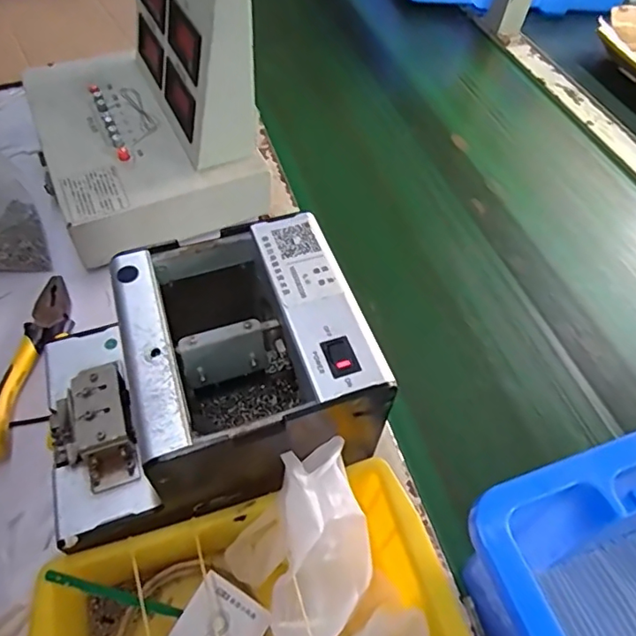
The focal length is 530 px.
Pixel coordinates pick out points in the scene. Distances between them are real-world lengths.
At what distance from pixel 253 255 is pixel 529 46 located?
0.669 m

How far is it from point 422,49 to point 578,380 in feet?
2.151

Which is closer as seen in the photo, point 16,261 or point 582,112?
point 16,261

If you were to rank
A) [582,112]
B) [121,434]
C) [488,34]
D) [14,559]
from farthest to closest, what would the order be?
[488,34] → [582,112] → [14,559] → [121,434]

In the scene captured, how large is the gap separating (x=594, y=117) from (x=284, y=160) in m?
0.412

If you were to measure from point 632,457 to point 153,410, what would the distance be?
25.8 cm

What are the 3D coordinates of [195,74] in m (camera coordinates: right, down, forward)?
(-0.099, -0.196, 0.408)

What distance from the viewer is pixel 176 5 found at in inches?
16.56

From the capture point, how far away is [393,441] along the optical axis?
400 millimetres

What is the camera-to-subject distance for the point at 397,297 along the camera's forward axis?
1.620 ft

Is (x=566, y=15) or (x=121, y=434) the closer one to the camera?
(x=121, y=434)

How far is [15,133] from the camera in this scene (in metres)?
0.579

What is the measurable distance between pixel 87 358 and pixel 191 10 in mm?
279

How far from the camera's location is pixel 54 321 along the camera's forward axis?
1.373 feet

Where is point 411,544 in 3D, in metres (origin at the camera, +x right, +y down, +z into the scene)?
(0.051, 0.124, 0.308)

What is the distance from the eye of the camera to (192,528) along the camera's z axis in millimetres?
302

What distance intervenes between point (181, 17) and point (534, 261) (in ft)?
1.295

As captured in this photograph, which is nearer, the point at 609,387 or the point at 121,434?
the point at 121,434

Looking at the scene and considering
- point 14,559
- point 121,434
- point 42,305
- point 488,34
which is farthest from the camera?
point 488,34

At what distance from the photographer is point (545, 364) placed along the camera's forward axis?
46.2cm

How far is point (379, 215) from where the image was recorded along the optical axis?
21.86 inches

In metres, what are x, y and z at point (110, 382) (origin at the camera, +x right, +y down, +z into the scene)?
(-0.117, 0.036, 0.301)

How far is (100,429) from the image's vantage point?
28.6 cm
